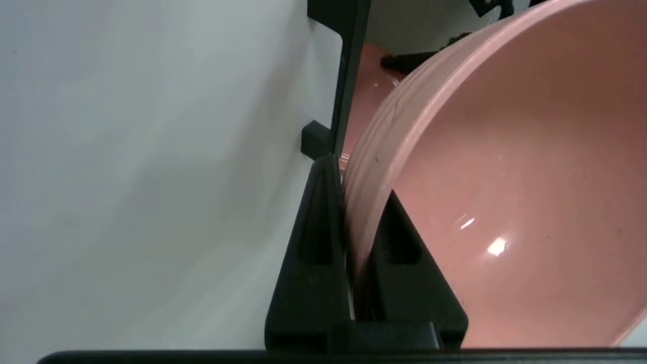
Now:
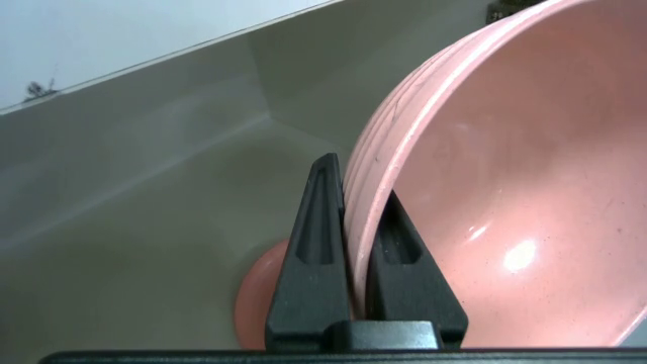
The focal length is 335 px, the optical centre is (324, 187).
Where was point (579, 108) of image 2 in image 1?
out of view
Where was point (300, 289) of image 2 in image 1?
on the gripper
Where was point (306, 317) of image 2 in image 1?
on the gripper
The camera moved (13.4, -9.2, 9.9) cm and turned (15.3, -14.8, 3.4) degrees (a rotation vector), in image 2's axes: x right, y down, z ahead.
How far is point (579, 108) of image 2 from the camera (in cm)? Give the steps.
Match in image 1: out of view, so can't triangulate
Depth by eye ≈ 13.8 cm
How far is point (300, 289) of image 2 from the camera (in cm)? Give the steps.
Match in image 1: it moves with the camera, so can't triangulate
Depth by eye ≈ 6.8 cm
